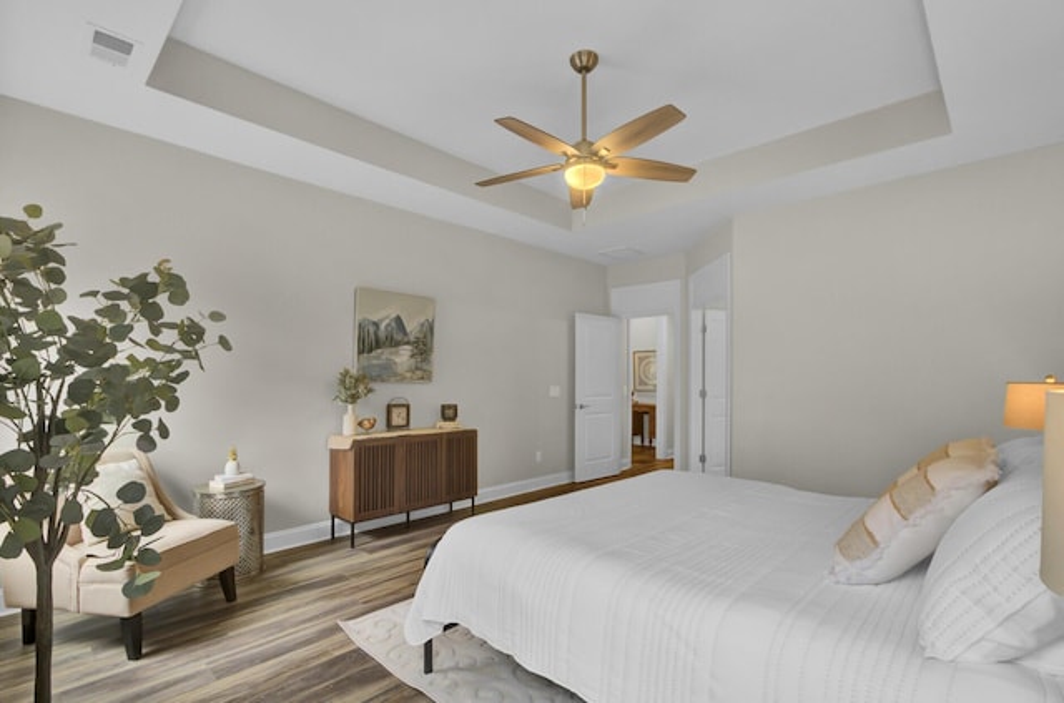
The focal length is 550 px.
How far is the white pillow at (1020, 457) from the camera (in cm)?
195.9
